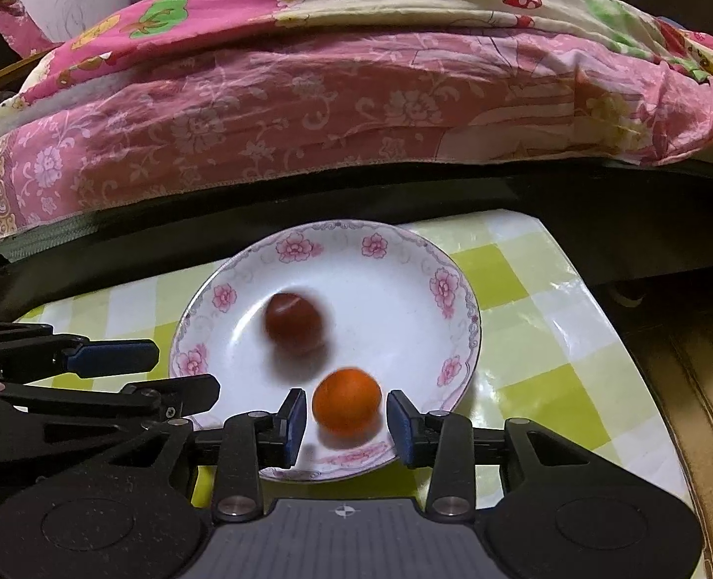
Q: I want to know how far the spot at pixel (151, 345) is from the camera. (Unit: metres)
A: about 0.181 metres
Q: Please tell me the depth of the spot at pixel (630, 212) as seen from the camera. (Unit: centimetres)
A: about 31.1 centimetres
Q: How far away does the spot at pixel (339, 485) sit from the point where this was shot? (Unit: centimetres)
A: about 17.0 centimetres
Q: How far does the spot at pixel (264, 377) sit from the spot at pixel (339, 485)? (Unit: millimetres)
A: about 82 millimetres
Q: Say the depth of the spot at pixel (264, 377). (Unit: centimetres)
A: about 21.6 centimetres
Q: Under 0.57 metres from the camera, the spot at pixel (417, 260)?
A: yes
